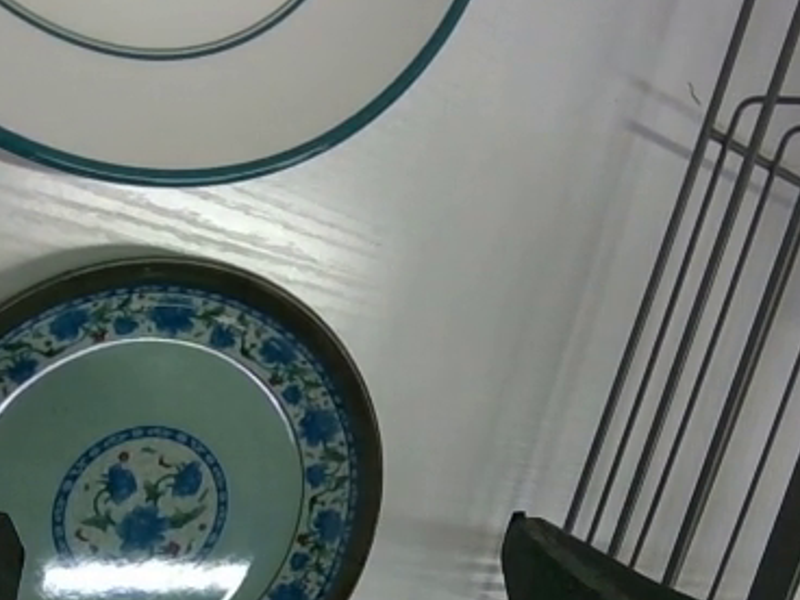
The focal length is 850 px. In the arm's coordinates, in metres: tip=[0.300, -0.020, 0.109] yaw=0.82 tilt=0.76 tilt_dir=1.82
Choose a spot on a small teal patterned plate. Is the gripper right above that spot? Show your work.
Small teal patterned plate: at (122, 505)
Spot straight below the gripper: (101, 417)
Error right in the picture ≈ 0.005 m
Error up in the picture ≈ -0.028 m
Picture right, in the arm's axes = (cos(yaw), sin(yaw)) = (cos(0.82), sin(0.82)) = (0.682, 0.731)
Picture up, in the arm's axes = (-sin(yaw), cos(yaw)) = (-0.731, 0.682)
Move = error right · picture right + error up · picture up = 0.005 · (0.682, 0.731) + (-0.028) · (-0.731, 0.682) = (0.024, -0.015) m
New position = tip + move = (0.300, -0.020) + (0.024, -0.015) = (0.324, -0.035) m
Length of the move = √(0.024² + (-0.015)²) = 0.028 m
Lined up (within 0.02 m)? 0.028 ≥ 0.02, so no
